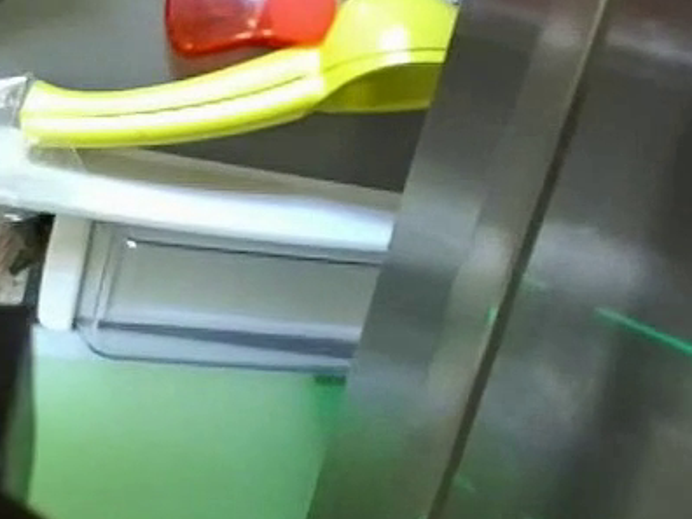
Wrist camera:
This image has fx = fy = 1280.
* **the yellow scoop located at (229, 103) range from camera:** 561 millimeters.
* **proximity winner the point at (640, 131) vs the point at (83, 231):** The point at (640, 131).
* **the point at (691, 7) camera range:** 282 millimeters.
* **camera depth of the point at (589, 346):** 296 millimeters.
